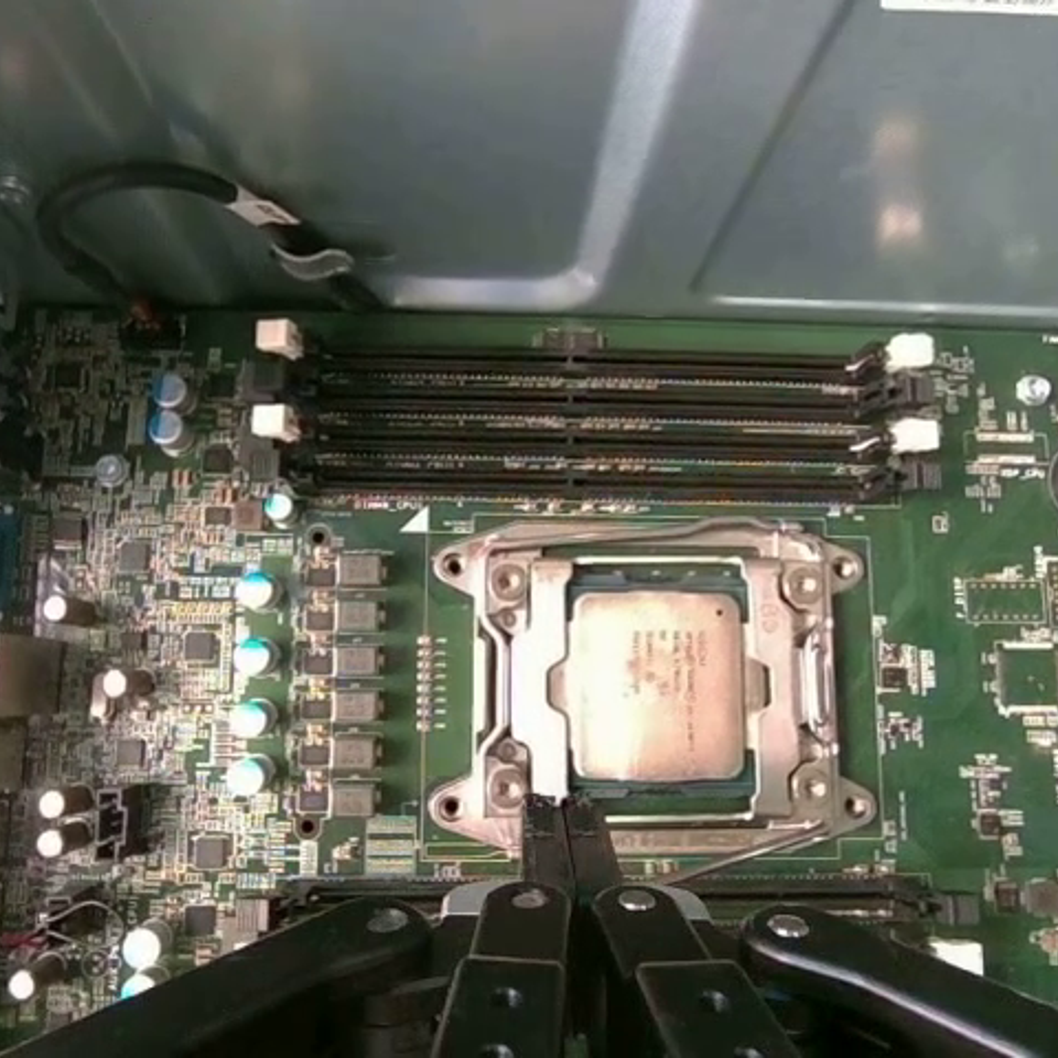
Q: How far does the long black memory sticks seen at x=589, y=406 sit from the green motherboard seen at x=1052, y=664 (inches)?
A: Roughly 5.1 inches.
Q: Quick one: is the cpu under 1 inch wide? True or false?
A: False.
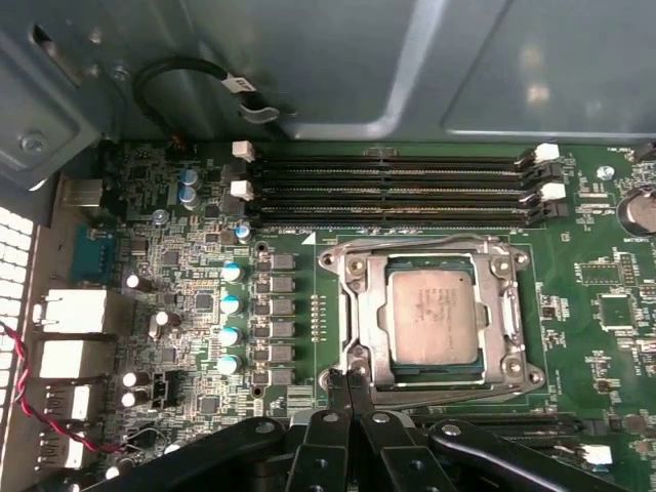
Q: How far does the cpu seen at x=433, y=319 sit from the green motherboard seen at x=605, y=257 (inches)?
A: Roughly 3.8 inches.
